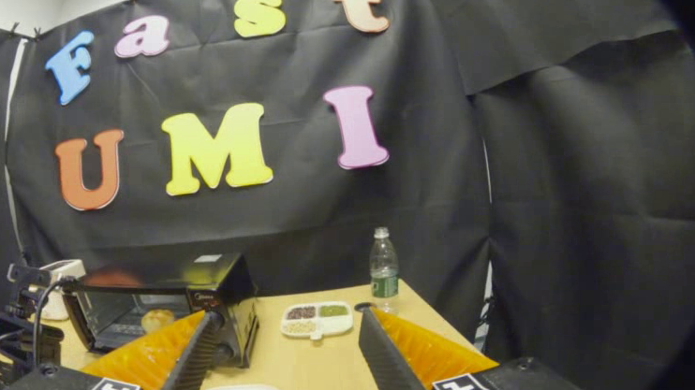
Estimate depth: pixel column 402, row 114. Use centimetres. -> Roughly 102.5 cm from the viewpoint.
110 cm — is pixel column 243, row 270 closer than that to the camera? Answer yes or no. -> Yes
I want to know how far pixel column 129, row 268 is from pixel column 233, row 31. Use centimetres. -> Around 98.4 cm.
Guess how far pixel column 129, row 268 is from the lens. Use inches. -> Looks like 20.0 in.
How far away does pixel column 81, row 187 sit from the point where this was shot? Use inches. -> Somewhere near 30.5 in.
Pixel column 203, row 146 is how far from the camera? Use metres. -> Its depth is about 0.893 m.
